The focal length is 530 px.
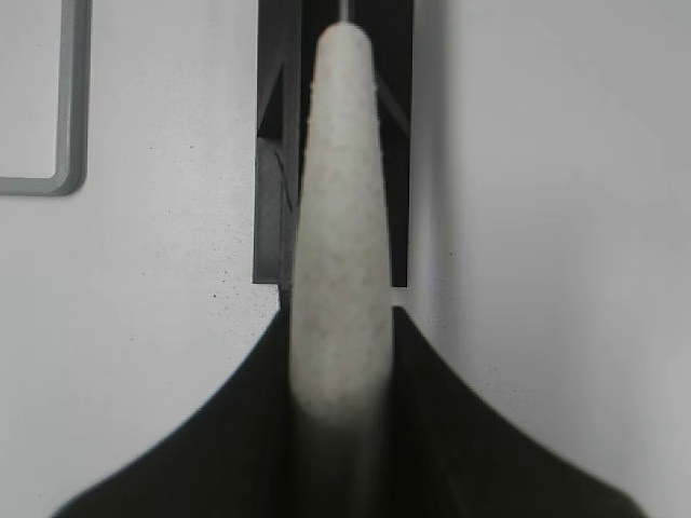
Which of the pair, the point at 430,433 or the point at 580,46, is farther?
the point at 580,46

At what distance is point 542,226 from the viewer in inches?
10.63

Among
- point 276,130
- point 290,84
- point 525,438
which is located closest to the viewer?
point 525,438

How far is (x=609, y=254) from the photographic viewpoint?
0.270m

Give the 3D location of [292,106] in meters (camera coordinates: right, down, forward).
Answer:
(-0.015, -0.036, 0.142)

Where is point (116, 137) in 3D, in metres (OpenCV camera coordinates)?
(-0.118, -0.052, 0.272)

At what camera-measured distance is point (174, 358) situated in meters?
0.271

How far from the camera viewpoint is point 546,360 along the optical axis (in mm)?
270

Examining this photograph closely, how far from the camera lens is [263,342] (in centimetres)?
10.0

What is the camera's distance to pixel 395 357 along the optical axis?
94 millimetres

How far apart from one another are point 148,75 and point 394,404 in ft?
0.784

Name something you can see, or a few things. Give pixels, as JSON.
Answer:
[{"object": "black knife holder", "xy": [275, 162]}]

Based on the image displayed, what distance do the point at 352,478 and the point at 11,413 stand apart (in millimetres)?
259

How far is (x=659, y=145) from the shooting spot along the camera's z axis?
0.269 meters

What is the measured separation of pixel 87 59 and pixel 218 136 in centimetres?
7.6

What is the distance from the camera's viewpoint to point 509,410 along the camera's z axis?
27.0cm

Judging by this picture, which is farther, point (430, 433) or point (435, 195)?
point (435, 195)

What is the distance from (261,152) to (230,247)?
0.167ft
